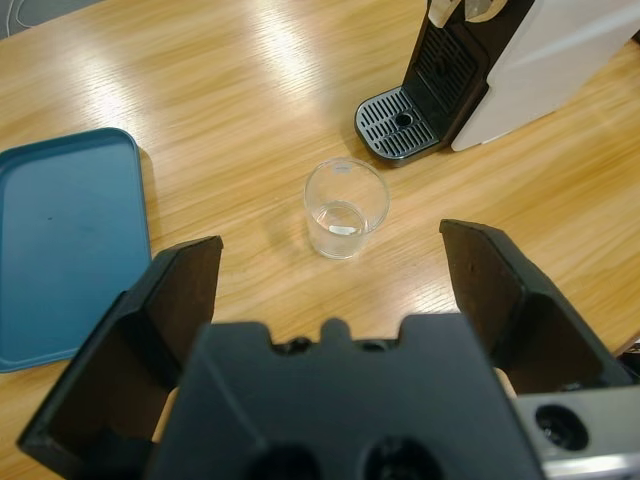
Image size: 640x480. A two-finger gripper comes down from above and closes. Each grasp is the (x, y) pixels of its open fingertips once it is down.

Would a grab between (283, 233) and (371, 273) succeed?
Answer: No

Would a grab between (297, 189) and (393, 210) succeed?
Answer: Yes

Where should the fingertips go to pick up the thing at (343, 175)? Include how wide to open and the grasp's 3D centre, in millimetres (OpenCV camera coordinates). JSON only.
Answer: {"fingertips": [[296, 193], [392, 216]], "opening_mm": 90, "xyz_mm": [16, -50, 270]}

